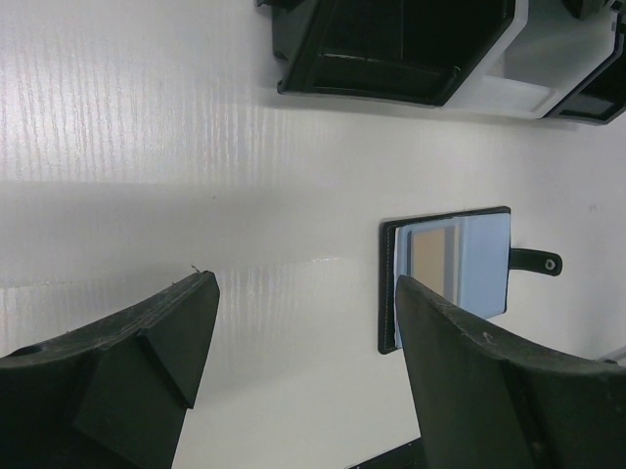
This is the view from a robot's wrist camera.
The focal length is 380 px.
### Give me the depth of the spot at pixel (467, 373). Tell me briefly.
About 3.0 inches.

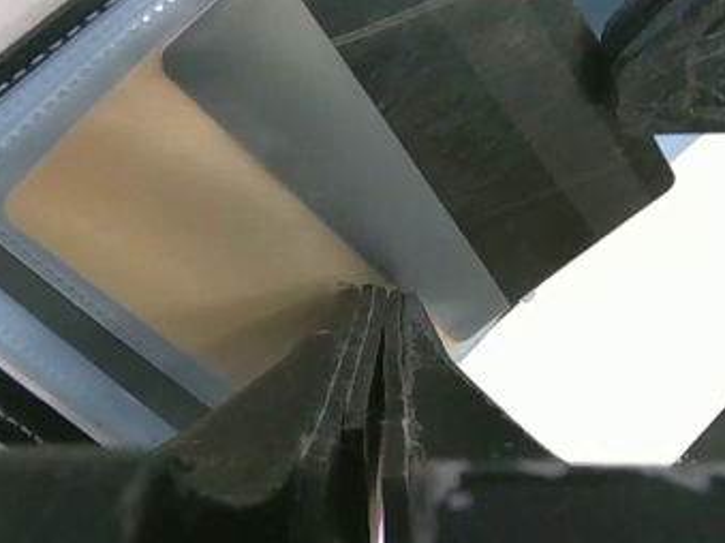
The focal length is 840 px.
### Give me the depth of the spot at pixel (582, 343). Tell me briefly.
About 7.9 inches.

